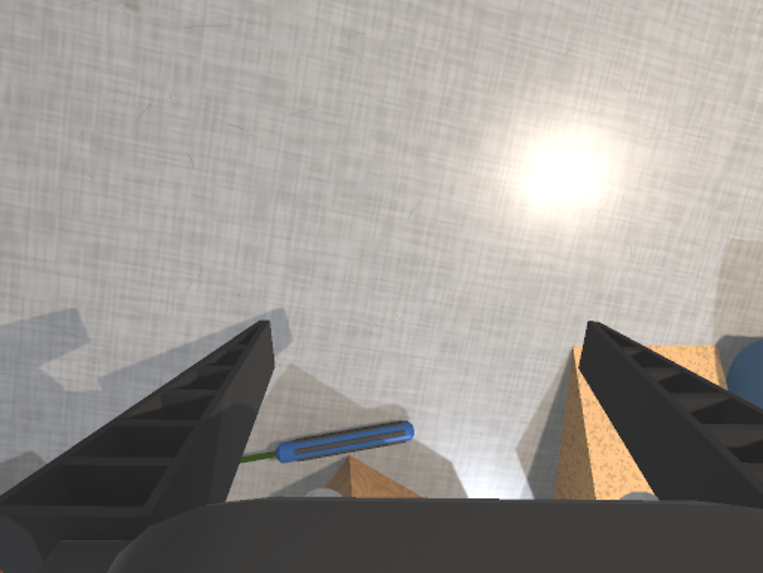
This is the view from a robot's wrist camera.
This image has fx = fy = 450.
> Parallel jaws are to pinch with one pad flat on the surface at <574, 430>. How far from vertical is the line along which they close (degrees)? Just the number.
90
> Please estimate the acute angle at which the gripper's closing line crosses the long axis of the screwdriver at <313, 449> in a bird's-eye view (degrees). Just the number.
7
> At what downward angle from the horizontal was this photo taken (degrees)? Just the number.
77
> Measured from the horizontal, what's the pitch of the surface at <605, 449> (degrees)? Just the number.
29
